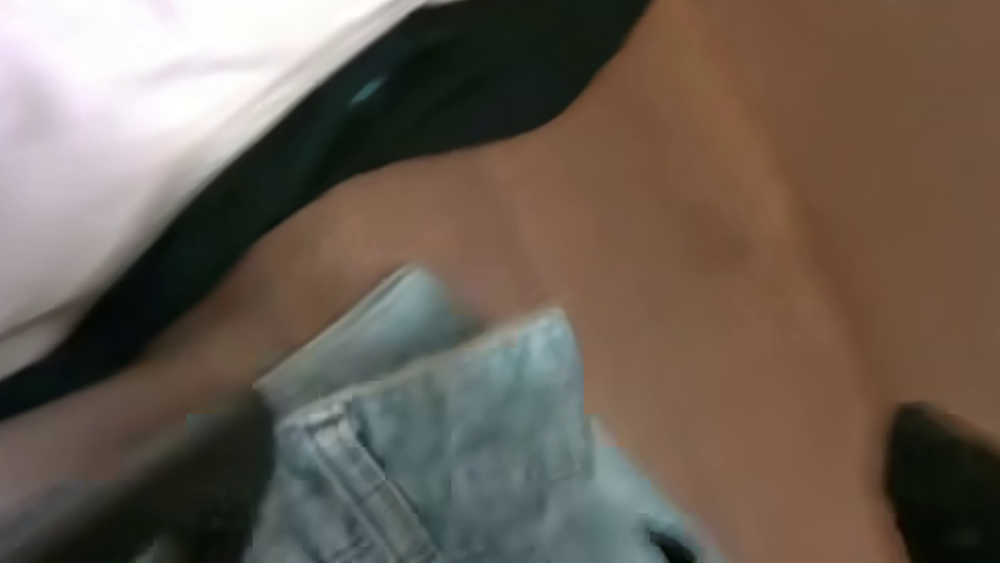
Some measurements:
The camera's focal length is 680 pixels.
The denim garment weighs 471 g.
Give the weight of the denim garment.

471 g

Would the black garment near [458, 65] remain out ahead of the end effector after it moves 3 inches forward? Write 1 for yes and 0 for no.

1

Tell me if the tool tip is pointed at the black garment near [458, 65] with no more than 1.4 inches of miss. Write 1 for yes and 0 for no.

0

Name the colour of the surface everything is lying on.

Brown

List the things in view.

A denim garment, a black piece of cloth, a white piece of cloth and dark gripper tips are in view on a flat surface.

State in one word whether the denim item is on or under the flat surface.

On

